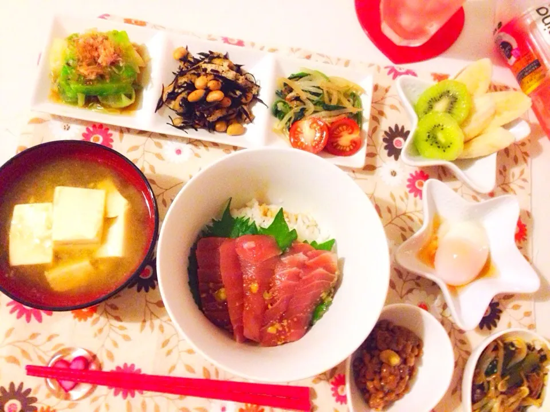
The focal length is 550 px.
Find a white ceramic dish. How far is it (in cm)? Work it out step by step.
Location: (164, 75)
Edges: (40, 62), (368, 112)
Apparent size = √((368 − 40)² + (112 − 62)²) = 332 px
Physical size ≈ 27.2 cm
Depth = focal length × physical size / apparent size = 550 × 27.2 / 332 = 45.1 cm
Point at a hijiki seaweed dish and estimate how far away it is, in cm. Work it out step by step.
Location: (210, 94)
Edges: (163, 84), (262, 102)
Apparent size = √((262 − 163)² + (102 − 84)²) = 101 px
Physical size ≈ 8.1 cm
Depth = focal length × physical size / apparent size = 550 × 8.1 / 101 = 44.1 cm
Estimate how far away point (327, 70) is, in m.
0.465
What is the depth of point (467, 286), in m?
0.422
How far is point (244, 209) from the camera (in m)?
0.405
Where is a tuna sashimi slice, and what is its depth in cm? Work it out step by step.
Location: (255, 278)
Edges: (252, 340), (258, 234)
Apparent size = √((258 − 252)² + (340 − 234)²) = 106 px
Physical size ≈ 7.2 cm
Depth = focal length × physical size / apparent size = 550 × 7.2 / 106 = 37.4 cm
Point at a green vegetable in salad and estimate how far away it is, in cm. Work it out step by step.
Location: (97, 69)
Edges: (50, 62), (139, 74)
Apparent size = √((139 − 50)² + (74 − 62)²) = 90 px
Physical size ≈ 7.1 cm
Depth = focal length × physical size / apparent size = 550 × 7.1 / 90 = 43.4 cm
